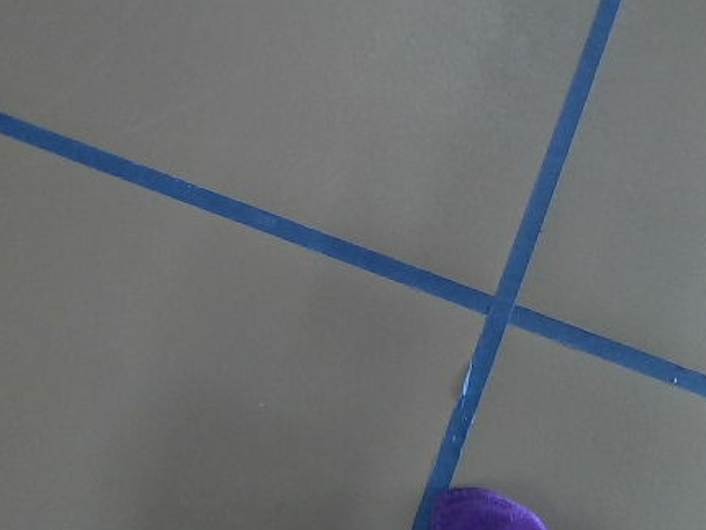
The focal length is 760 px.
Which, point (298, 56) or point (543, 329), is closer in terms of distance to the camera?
point (543, 329)

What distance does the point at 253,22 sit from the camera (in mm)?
392

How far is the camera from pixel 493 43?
388 millimetres

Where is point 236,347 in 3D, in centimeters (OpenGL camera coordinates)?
(-5.5, -4.0, -36.5)

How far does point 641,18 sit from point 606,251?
0.127 meters

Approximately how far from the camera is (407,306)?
0.367 meters

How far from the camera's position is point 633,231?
37.1cm

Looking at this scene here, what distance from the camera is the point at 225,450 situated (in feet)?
1.173

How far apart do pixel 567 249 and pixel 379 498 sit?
0.151 metres

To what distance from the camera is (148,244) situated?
374mm

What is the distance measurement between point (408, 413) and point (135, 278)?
14.7cm

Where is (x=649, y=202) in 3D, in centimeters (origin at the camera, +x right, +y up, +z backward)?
(14.9, 3.2, -37.4)

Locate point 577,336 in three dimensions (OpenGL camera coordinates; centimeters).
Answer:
(10.9, -3.5, -36.3)

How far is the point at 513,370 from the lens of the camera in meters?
0.361

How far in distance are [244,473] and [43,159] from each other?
183 mm

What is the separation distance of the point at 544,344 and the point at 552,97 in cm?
12.7

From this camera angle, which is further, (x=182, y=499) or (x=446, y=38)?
(x=446, y=38)

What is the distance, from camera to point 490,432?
14.04 inches

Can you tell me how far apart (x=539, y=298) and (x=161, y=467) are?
0.196 m

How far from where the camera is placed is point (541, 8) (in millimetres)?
390
